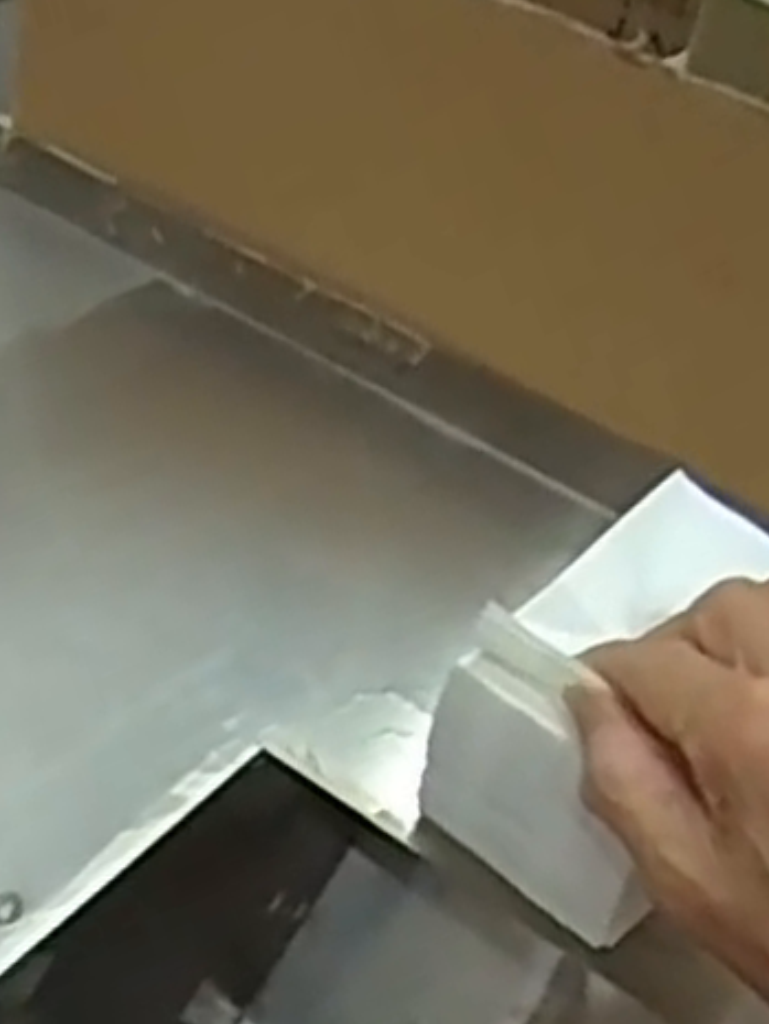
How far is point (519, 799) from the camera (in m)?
0.42
